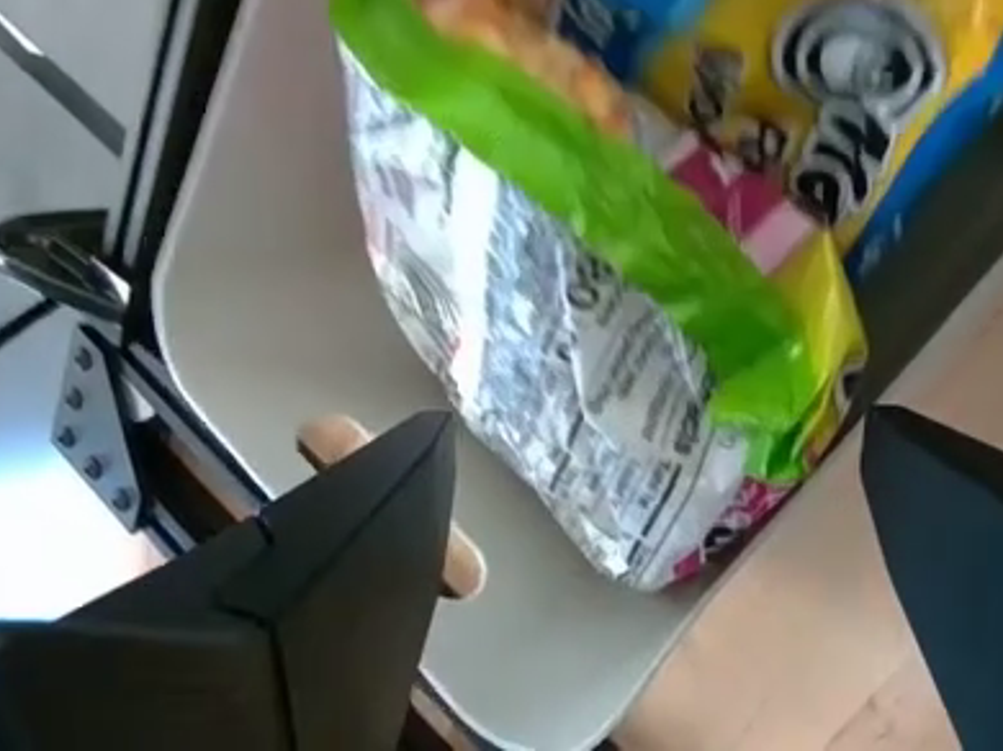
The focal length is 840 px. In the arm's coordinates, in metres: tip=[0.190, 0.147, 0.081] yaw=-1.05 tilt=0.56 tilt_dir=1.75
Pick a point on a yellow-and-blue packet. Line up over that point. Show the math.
Yellow-and-blue packet: at (834, 3)
Going straight down, the gripper lands at: (696, 416)
Error right in the image ≈ 0.016 m
Error up in the image ≈ 0.056 m
Image right, in the arm's axes = (cos(yaw), sin(yaw)) = (cos(-1.05), sin(-1.05)) = (0.498, -0.867)
Image up, in the arm's axes = (-sin(yaw), cos(yaw)) = (0.867, 0.498)
Move = error right * image right + error up * image up = 0.016 * (0.498, -0.867) + 0.056 * (0.867, 0.498) = (0.057, 0.014) m
New position = tip + move = (0.190, 0.147) + (0.057, 0.014) = (0.247, 0.161) m
Length of the move = sqrt(0.057^2 + 0.014^2) = 0.059 m
Already lined up (within 0.02 m)? 0.059 >= 0.02, so no
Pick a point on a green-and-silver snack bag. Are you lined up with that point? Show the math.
Green-and-silver snack bag: at (577, 315)
Going straight down, the gripper lands at: (696, 416)
Error right in the image ≈ -0.018 m
Error up in the image ≈ 0.014 m
Image right, in the arm's axes = (cos(yaw), sin(yaw)) = (cos(-1.05), sin(-1.05)) = (0.498, -0.867)
Image up, in the arm's axes = (-sin(yaw), cos(yaw)) = (0.867, 0.498)
Move = error right * image right + error up * image up = -0.018 * (0.498, -0.867) + 0.014 * (0.867, 0.498) = (0.003, 0.023) m
New position = tip + move = (0.190, 0.147) + (0.003, 0.023) = (0.193, 0.170) m
Length of the move = sqrt(0.003^2 + 0.023^2) = 0.023 m
Lined up (within 0.02 m)? 0.023 >= 0.02, so no
